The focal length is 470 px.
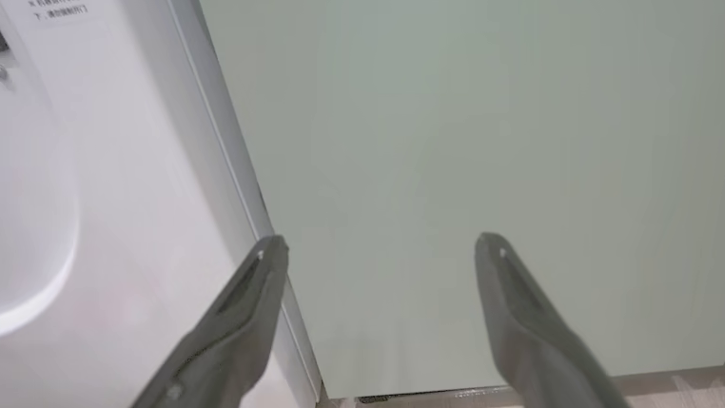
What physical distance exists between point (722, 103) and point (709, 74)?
2.7 cm

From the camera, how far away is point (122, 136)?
0.974 feet

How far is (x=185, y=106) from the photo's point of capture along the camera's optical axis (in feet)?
0.973

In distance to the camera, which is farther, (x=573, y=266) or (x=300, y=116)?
(x=573, y=266)

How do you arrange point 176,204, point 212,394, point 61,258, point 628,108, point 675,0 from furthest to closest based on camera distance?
point 61,258 > point 176,204 > point 628,108 > point 675,0 > point 212,394

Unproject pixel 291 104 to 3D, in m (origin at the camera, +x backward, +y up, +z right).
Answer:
(-0.298, 0.063, -0.044)

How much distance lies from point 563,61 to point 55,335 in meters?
0.471

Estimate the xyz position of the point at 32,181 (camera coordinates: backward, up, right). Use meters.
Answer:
(-0.345, 0.017, -0.240)

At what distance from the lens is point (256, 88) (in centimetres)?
29.3

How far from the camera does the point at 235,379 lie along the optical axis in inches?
3.05

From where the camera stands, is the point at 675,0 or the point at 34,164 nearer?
the point at 675,0

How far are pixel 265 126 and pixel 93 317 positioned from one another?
0.800 feet

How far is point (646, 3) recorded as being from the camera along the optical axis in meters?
0.259

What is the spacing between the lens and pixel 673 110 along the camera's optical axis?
0.298 meters

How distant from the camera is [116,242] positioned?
351 millimetres

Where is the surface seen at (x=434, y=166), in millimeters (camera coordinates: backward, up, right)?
(-325, 26, 51)

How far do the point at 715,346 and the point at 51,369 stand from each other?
26.15 inches

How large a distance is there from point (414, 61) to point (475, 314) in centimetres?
24.3

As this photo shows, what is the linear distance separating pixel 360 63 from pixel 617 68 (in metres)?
0.159

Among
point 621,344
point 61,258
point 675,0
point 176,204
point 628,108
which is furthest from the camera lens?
point 621,344

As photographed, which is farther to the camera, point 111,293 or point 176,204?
point 111,293

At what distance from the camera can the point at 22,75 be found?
295 millimetres

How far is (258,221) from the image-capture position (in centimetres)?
36.5
